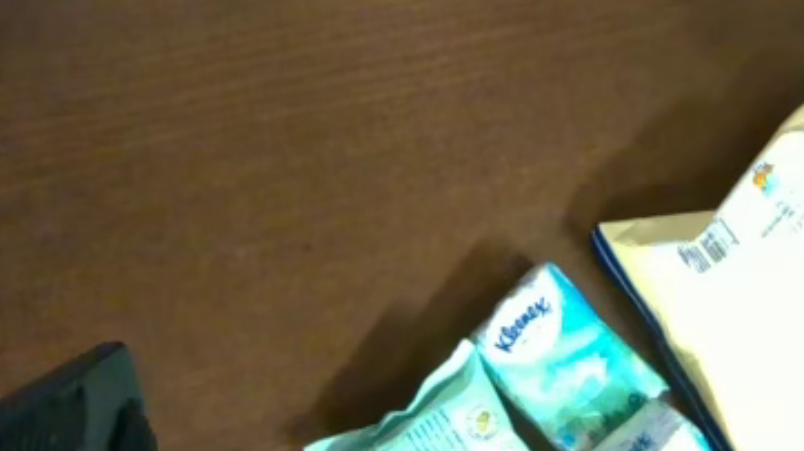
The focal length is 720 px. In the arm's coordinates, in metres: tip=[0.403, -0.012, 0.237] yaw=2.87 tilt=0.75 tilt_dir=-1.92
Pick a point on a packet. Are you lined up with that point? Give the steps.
Packet: pixel (576, 378)
Spot straight below the gripper: (458, 354)
Gap right in the image ≈ 0.049 m
Gap up in the image ≈ -0.009 m
Image right, in the arm's axes = (cos(yaw), sin(yaw)) = (cos(2.87), sin(2.87)) = (-0.963, 0.268)
Image up, in the arm's axes = (-sin(yaw), cos(yaw)) = (-0.268, -0.963)
Move = gap right * image right + gap up * image up = 0.049 * (-0.963, 0.268) + (-0.009) * (-0.268, -0.963) = (-0.045, 0.022) m
Goal = tip + move = (0.403, -0.012) + (-0.045, 0.022) = (0.358, 0.010) m
Length of the move = sqrt((-0.045)^2 + 0.022^2) = 0.050 m
Lined up (within 0.02 m)? 0.050 >= 0.02, so no
